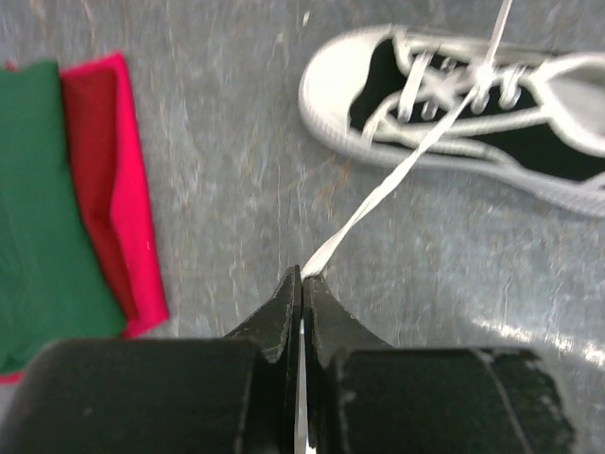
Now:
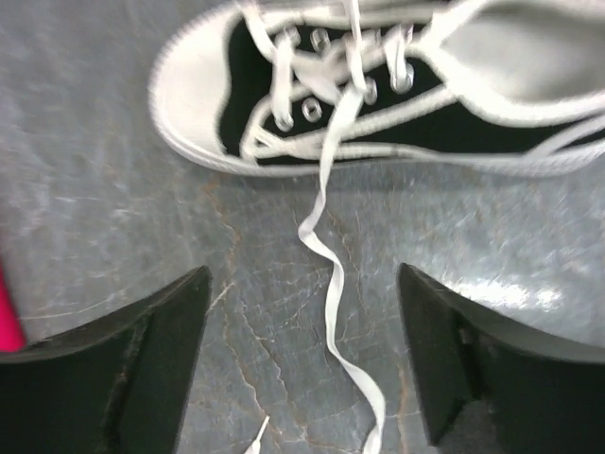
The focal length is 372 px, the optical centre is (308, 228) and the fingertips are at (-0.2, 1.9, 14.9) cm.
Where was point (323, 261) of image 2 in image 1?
[408, 261]
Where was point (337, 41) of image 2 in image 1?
[461, 68]
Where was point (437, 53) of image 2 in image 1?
[541, 84]
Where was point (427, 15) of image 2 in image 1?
[538, 61]
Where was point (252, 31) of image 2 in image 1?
[397, 49]
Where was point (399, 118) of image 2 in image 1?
[498, 126]
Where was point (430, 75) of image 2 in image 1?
[529, 99]
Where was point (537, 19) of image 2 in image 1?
out of view
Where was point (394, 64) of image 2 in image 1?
[507, 86]
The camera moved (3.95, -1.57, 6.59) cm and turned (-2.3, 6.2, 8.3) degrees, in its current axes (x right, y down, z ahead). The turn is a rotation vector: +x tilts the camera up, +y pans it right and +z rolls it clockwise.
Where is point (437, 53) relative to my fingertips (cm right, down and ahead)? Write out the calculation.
In image 1: (541, 84)
Lens distortion: small
Without the rotation = (541, 84) rotated by (2.3, -6.2, -8.3) degrees = (469, 47)
Disparity in x = 469 - 437 = 32 px
Pixels from centre = 469 - 308 = 161 px
Depth = (focal length × move right - pixels from centre × move ahead) / disparity = (372 × 3.95 - 161 × 6.59) / 32 = (1469.4 - 1060.99) / 32 = 408.41 / 32 = 12.8 cm
Right of the camera = (x - centre x) × depth / focal length = (437 - 308) × 12.8 / 372 = 4.4 cm
Down from the camera = (y - centre y) × depth / focal length = (53 - 228) × 12.8 / 372 = -6.0 cm
From the fingertips = (right, down, depth) - fingertips = (4.4, -6.0, 12.8) - (-0.2, 1.9, 14.9) = (4.6, -7.9, -2.1) cm
Between the fingers? no
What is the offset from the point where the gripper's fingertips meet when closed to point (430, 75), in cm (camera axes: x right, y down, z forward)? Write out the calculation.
In image 1: (529, 99)
Lens distortion: too large to triangulate
Depth by eye ≈ 13.8 cm
Right of the camera = (x - centre x) × depth / focal length = (430 - 308) × 13.8 / 372 = 4.5 cm
Down from the camera = (y - centre y) × depth / focal length = (75 - 228) × 13.8 / 372 = -5.7 cm
From the fingertips = (right, down, depth) - fingertips = (4.5, -5.7, 13.8) - (-0.2, 1.9, 14.9) = (4.7, -7.6, -1.1) cm
Between the fingers? no
